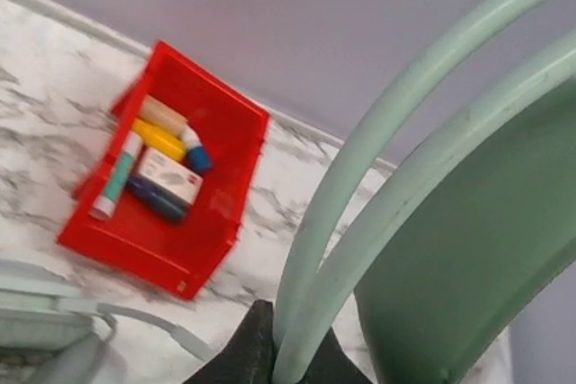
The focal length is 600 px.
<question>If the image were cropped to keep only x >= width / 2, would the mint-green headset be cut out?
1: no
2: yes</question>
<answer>1: no</answer>
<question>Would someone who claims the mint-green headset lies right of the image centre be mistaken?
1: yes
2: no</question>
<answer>2: no</answer>
